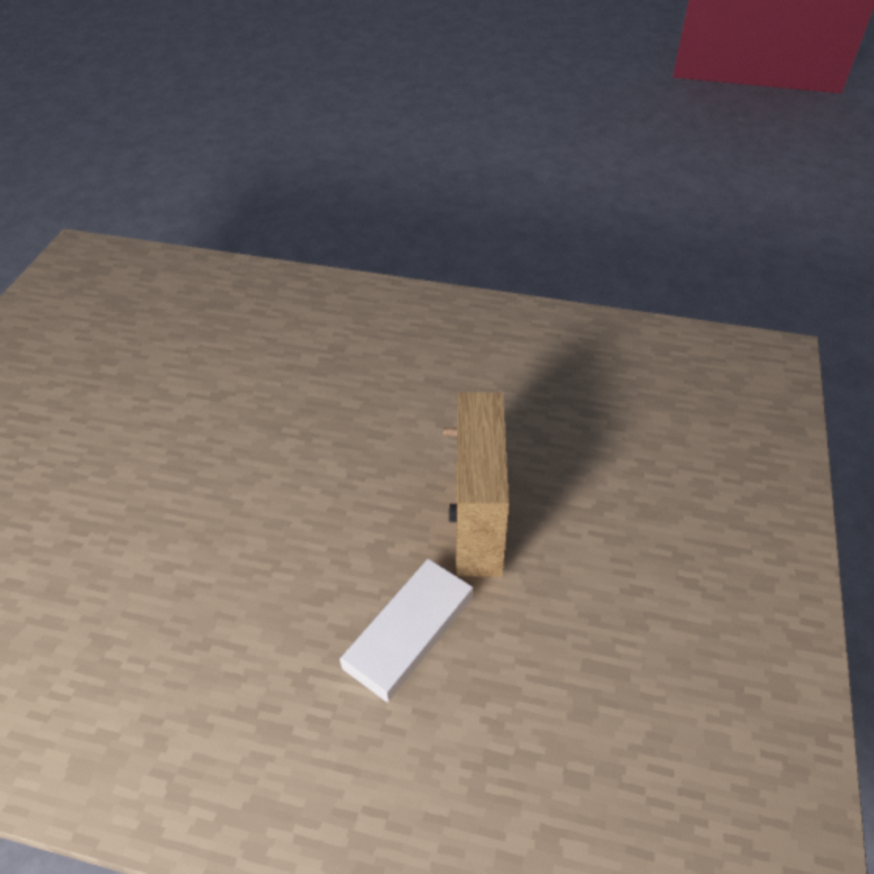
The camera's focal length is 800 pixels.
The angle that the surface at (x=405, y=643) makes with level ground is 0 degrees.
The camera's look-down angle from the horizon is 49 degrees.
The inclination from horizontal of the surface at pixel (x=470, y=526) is 90 degrees.
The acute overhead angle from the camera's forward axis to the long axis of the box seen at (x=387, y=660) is 38 degrees.
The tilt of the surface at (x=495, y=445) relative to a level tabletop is 0 degrees.
